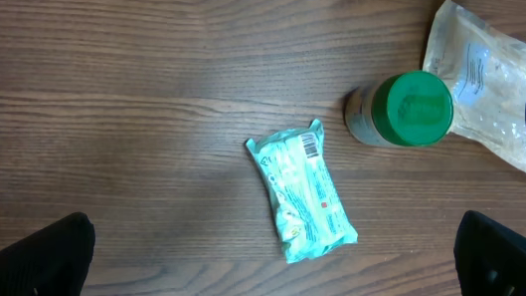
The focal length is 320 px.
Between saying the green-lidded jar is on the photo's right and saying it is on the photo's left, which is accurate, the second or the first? the first
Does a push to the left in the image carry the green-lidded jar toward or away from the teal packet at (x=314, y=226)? toward
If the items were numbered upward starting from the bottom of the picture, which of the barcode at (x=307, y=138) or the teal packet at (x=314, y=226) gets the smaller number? the teal packet
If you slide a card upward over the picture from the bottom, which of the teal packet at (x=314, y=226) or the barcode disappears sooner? the teal packet
